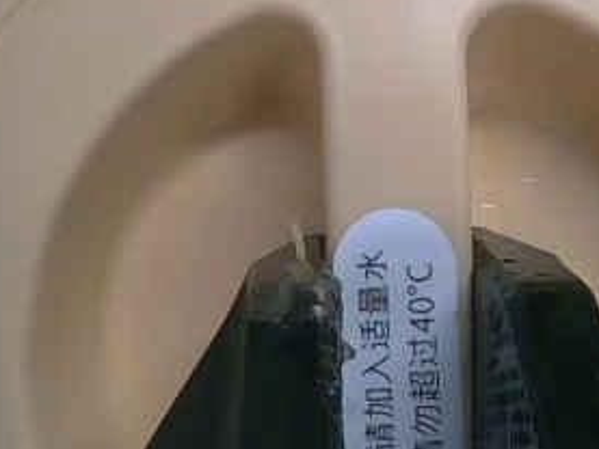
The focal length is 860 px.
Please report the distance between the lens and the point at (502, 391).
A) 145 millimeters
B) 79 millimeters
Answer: B
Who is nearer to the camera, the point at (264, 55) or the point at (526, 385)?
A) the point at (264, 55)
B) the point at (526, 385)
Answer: B
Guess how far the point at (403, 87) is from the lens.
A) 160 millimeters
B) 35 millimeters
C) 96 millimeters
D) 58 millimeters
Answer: C
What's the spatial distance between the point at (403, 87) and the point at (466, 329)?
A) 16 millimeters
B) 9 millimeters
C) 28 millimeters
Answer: C
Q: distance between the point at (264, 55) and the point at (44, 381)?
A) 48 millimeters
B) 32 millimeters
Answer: A
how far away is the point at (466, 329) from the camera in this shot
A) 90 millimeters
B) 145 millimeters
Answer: A
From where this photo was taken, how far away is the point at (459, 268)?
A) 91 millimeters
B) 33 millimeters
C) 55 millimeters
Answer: A
